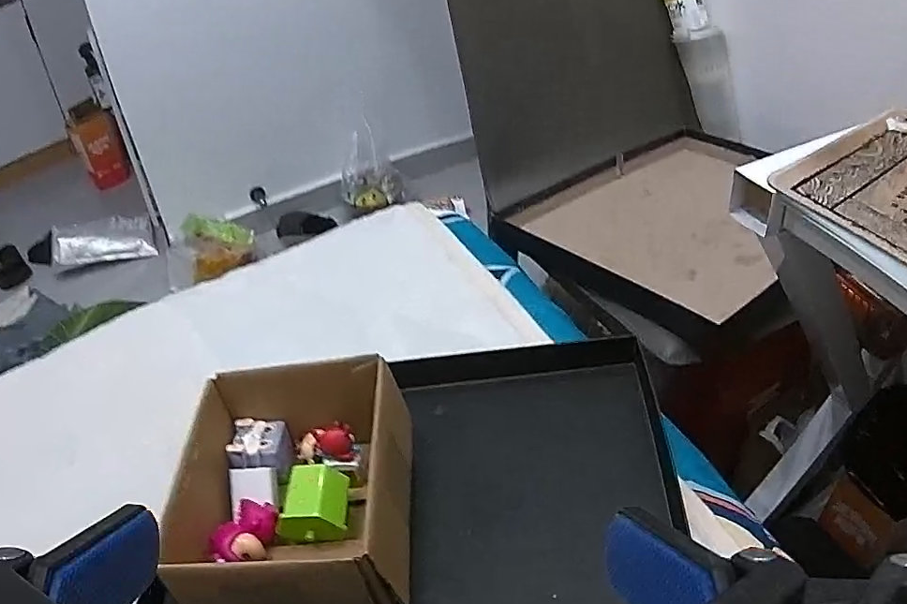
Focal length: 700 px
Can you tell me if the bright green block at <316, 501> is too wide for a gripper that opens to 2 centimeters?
yep

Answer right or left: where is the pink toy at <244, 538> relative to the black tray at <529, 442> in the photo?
left

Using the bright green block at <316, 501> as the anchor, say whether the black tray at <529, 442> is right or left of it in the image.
right

